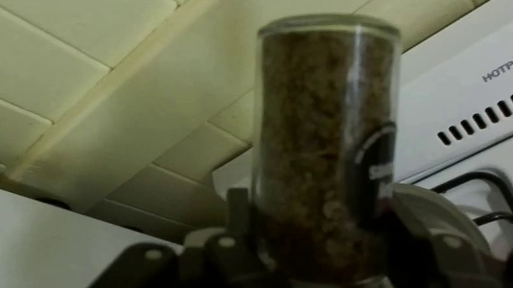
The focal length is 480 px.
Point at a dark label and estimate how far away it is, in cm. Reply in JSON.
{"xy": [369, 169], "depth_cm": 13.1}
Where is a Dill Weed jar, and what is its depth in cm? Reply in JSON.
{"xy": [329, 55], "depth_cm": 12.5}
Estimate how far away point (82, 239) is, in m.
0.434
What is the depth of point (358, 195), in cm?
13.1
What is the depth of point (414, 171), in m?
0.479
